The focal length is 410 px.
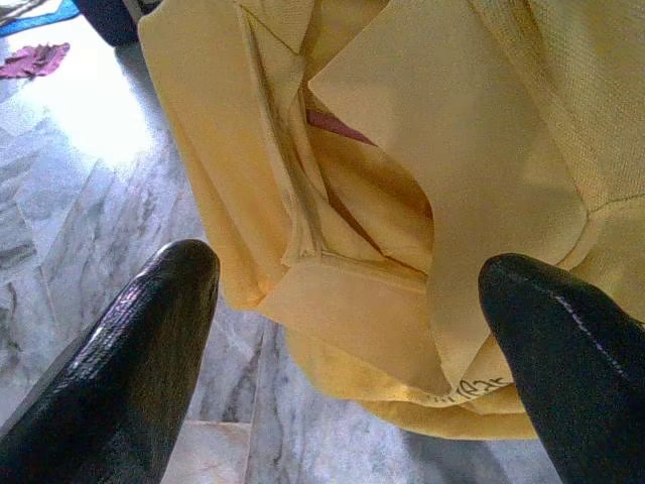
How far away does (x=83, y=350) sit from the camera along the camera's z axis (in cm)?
6.0

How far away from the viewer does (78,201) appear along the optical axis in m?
1.030

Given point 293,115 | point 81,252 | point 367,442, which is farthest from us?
point 81,252

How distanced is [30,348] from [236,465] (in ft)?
1.676

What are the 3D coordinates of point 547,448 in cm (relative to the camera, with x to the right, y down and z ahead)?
(4.2, 3.9, 7.7)

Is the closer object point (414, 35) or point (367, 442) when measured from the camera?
point (414, 35)

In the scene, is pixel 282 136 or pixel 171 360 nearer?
pixel 171 360

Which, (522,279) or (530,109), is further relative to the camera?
(530,109)

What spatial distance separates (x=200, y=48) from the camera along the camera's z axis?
0.183 metres

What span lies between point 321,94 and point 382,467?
658 millimetres

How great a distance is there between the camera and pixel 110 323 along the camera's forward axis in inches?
2.54

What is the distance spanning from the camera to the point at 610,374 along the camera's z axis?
0.061 metres

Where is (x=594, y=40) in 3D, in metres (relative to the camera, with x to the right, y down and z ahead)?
(0.063, -0.047, 0.095)

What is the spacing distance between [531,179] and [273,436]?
2.256ft

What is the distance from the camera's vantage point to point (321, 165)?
0.639ft

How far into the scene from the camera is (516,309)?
3.40 inches

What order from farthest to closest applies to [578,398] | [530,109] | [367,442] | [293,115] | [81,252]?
[81,252], [367,442], [293,115], [530,109], [578,398]

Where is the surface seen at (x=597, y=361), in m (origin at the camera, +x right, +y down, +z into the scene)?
(0.042, 0.019, 0.063)

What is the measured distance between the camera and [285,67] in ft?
0.556

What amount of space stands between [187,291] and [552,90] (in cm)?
10.5

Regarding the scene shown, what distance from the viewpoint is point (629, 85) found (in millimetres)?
96

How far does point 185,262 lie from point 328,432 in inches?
27.04

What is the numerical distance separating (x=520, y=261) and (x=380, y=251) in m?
0.113
